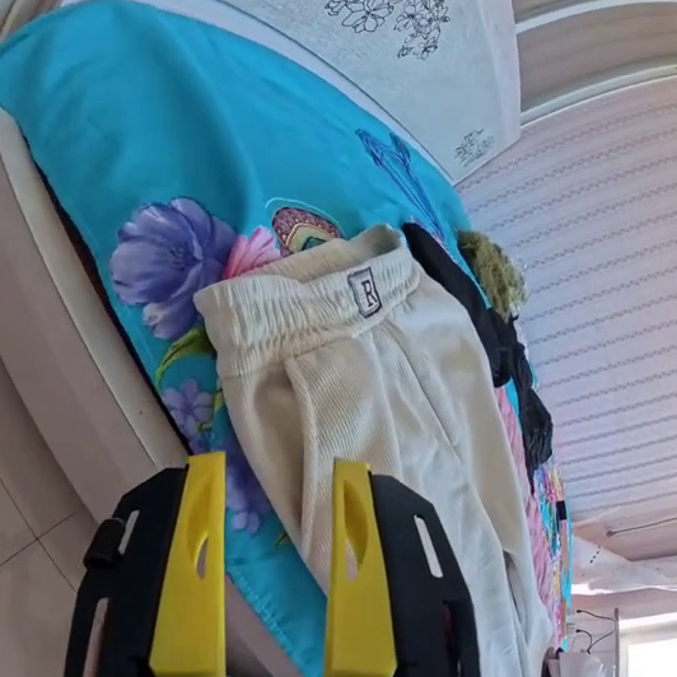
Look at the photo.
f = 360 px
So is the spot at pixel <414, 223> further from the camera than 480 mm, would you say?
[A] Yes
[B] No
A
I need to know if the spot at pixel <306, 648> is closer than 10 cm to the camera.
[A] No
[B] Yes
A
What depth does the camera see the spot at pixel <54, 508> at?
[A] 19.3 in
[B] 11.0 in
A
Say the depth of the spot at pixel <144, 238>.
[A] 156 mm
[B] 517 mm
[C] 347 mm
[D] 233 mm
D
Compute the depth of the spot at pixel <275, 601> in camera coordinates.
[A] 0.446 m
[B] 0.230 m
B
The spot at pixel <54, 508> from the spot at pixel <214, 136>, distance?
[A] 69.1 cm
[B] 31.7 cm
A
